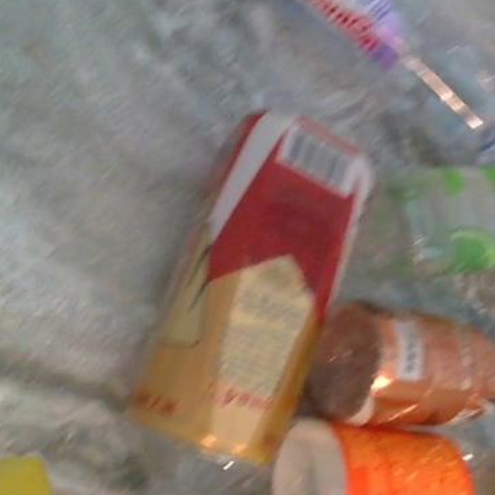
Because of the orange-labelled bottle located at (x=402, y=491), which side of the frame is the risky lane, right or left?
=> right
Would a person facing the camera see the orange-labelled bottle located at (x=402, y=491) to the right of the red-and-gold bottle located at (x=253, y=302)?
=> no
